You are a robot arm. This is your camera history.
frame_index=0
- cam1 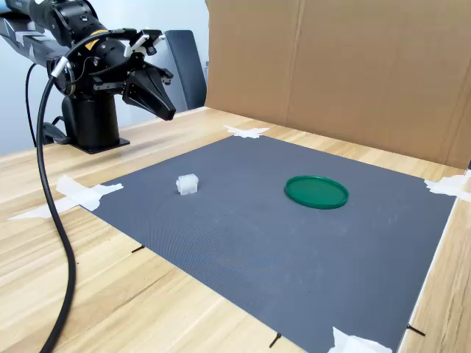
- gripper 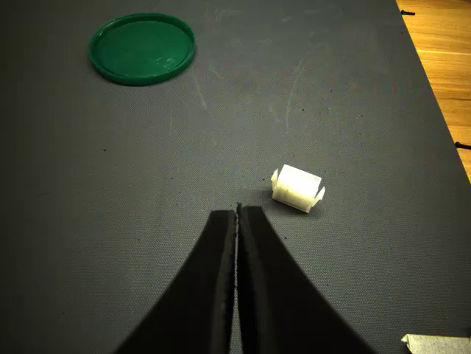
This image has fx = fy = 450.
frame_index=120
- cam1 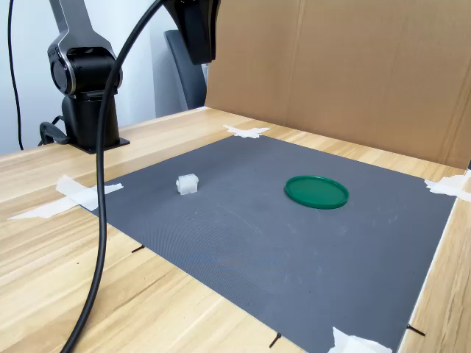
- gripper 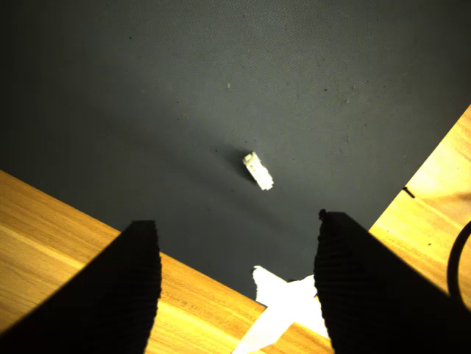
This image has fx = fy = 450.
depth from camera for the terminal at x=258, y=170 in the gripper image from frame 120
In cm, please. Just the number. 27.0
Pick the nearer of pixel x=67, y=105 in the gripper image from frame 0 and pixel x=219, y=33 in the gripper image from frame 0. pixel x=67, y=105 in the gripper image from frame 0
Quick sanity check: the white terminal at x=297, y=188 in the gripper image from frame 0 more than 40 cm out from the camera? nope
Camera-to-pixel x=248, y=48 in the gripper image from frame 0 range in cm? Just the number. 33.2
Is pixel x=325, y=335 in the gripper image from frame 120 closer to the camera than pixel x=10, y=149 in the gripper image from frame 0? nope
